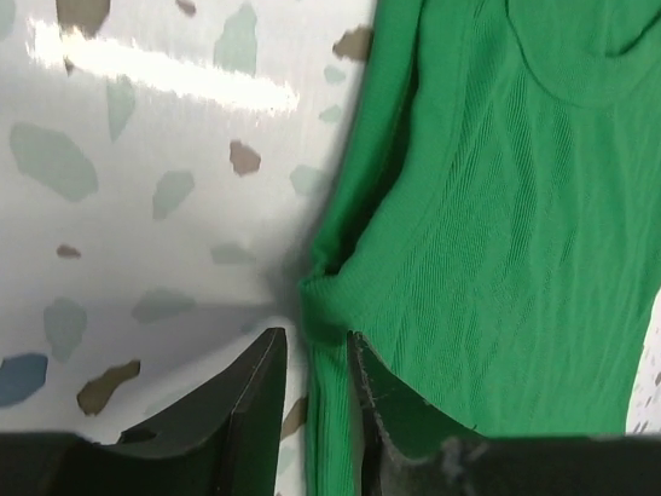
Q1. Identify whichever of the point at (102, 125) and the point at (207, 267) lies farther from the camera.
A1. The point at (207, 267).

Q2. Can you tell how far the point at (387, 107) is from the camera?
A2. 157 mm.

Q3. I need to know which of the point at (39, 64) and the point at (465, 202) is farther from the camera.
A3. The point at (465, 202).

Q4. Give me the range from the camera to the point at (637, 61).
A4. 244 mm.

Q5. Let me know the depth of the point at (475, 39).
A5. 175 mm.

